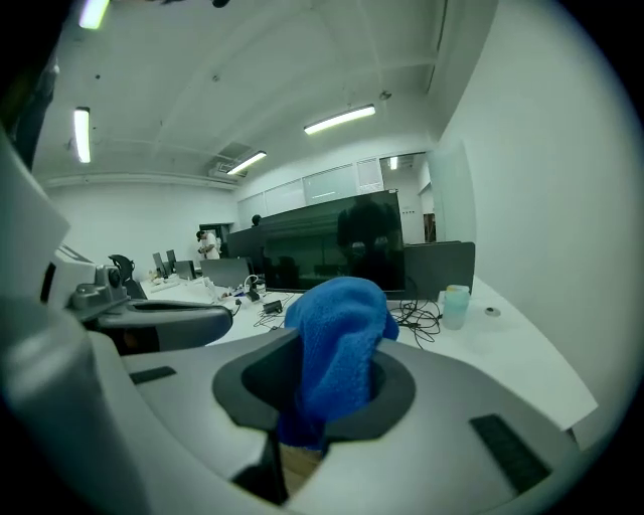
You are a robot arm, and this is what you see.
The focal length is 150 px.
farther target (pixel [237, 150], the blue cloth at [337, 331]) = pixel [237, 150]
farther target (pixel [359, 362], pixel [308, 202]) = pixel [308, 202]
farther target (pixel [295, 140], pixel [454, 224]) = pixel [295, 140]
farther target (pixel [240, 309], pixel [392, 313]) = pixel [240, 309]
